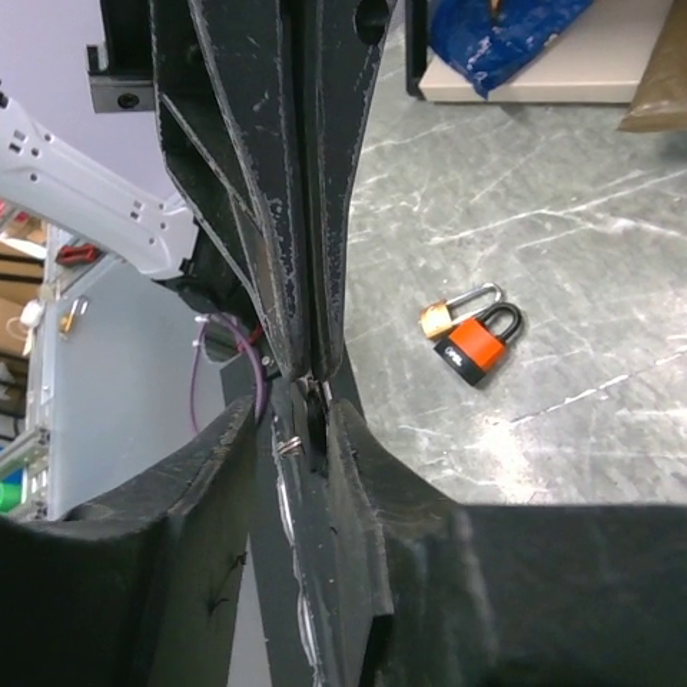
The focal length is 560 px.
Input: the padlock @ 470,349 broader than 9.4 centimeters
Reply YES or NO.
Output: NO
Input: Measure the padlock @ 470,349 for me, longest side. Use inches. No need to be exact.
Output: Somewhere around 3 inches.
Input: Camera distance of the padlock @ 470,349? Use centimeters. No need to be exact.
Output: About 46 centimeters.
